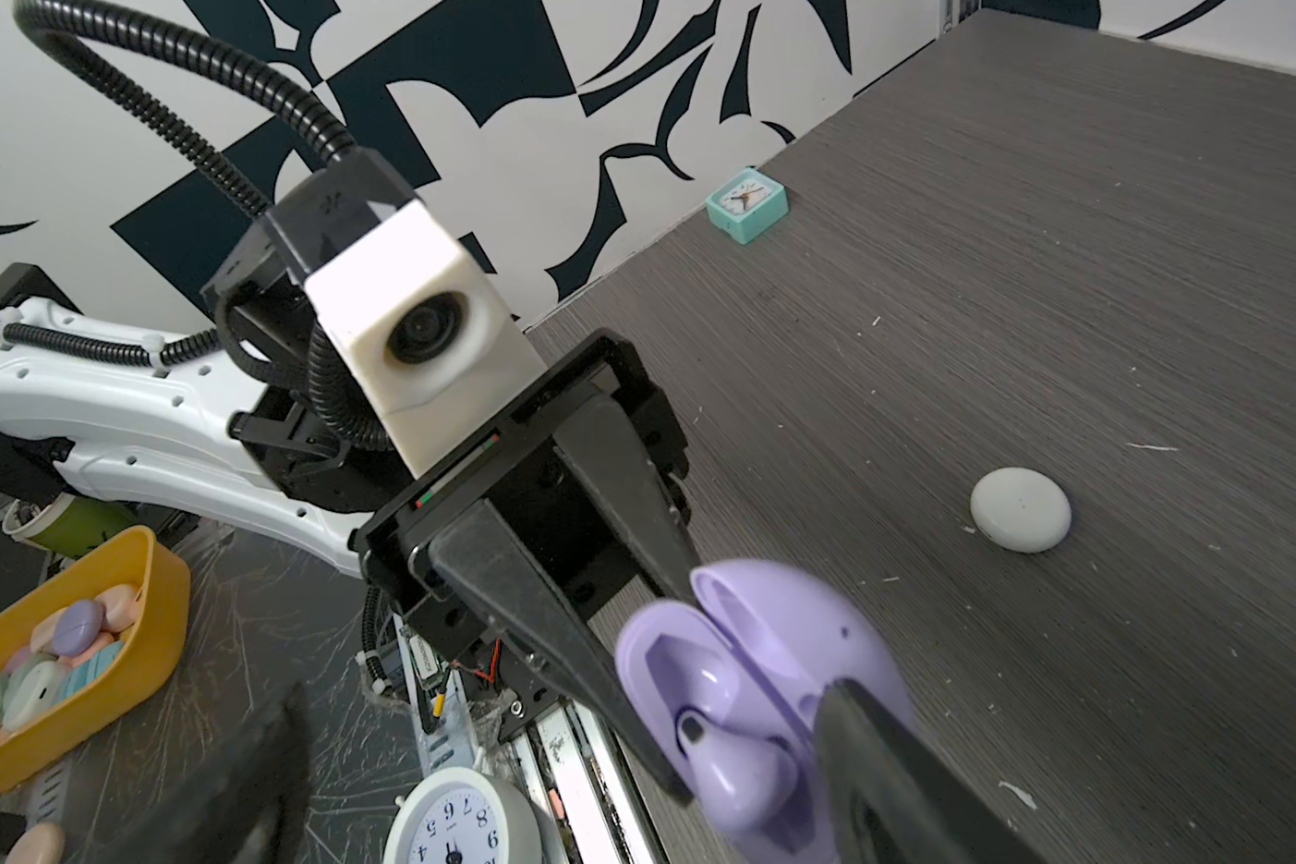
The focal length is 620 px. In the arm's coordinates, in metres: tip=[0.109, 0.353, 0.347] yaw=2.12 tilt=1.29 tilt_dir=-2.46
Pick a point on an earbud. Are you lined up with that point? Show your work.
Earbud: pixel (747, 772)
Going straight down, the gripper lands at: (650, 782)
Gap right in the picture ~ 0.022 m
Gap up in the picture ~ -0.005 m
Picture right, in the arm's axes = (cos(yaw), sin(yaw)) = (cos(2.12), sin(2.12)) = (-0.522, 0.853)
Picture up, in the arm's axes = (-sin(yaw), cos(yaw)) = (-0.853, -0.522)
Move = gap right * picture right + gap up * picture up = 0.022 * (-0.522, 0.853) + (-0.005) * (-0.853, -0.522) = (-0.007, 0.021) m
New position = tip + move = (0.109, 0.353) + (-0.007, 0.021) = (0.102, 0.374) m
Length of the move = sqrt((-0.007)**2 + 0.021**2) = 0.022 m
Lined up (within 0.02 m)? 0.022 >= 0.02, so no
